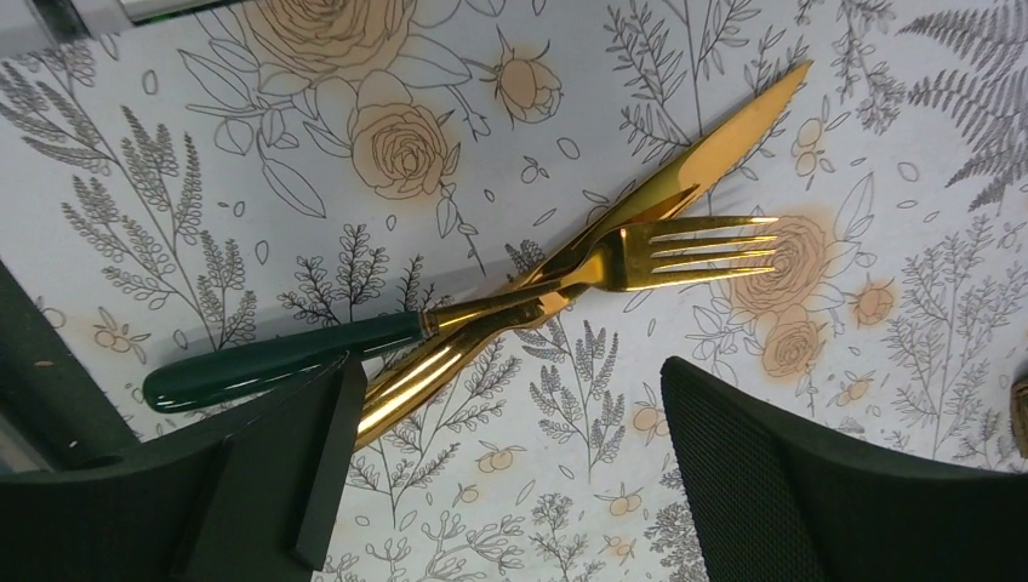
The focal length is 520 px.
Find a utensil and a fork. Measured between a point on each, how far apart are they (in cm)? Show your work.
Utensil: at (405, 384), depth: about 16.9 cm
Fork: at (633, 255), depth: about 16.6 cm
Offset across the image: about 8.4 cm
Depth offset = 16.9 - 16.6 = 0.3 cm
Distance = sqrt(offset across the image^2 + depth offset^2) = sqrt(8.4^2 + 0.3^2) = 8.4 cm
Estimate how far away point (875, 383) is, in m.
0.236
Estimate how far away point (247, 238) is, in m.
0.144
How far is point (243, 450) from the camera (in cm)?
8.5
